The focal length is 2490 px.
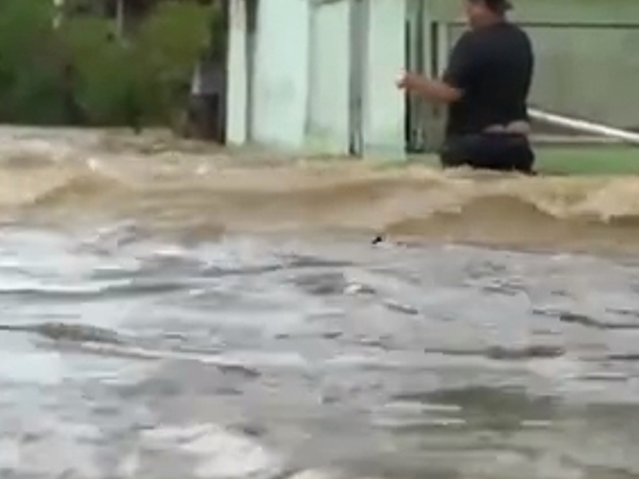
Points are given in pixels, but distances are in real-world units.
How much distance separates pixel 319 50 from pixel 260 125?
3.47 metres

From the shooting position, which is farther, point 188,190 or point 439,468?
point 188,190

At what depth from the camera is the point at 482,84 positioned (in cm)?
1130

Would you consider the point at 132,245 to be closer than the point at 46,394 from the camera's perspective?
No

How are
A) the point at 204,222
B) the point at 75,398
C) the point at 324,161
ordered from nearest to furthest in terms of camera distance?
the point at 75,398, the point at 204,222, the point at 324,161

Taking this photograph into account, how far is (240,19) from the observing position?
78.8ft

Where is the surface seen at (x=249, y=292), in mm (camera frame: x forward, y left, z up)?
(6968, 196, -148)

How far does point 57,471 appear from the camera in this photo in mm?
3577

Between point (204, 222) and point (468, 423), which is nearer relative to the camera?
point (468, 423)

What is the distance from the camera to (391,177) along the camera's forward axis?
1186 cm

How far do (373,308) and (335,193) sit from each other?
506 centimetres

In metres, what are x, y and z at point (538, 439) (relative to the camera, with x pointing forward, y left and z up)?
(4.07, -0.36, -0.33)

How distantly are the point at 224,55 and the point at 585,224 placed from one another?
707 inches

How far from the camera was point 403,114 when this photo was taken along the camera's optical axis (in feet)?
51.7

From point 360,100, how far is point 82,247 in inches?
326

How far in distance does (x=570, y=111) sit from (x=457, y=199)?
524 cm

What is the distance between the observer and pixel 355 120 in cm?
1703

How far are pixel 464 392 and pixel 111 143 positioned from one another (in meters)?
19.1

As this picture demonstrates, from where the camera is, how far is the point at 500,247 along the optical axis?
936cm

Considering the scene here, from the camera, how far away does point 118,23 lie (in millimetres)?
34006

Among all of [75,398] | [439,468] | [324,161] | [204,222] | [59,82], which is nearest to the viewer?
[439,468]

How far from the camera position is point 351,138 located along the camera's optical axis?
17.3 m

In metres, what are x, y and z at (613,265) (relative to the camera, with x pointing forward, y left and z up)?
(8.56, -1.01, -0.09)
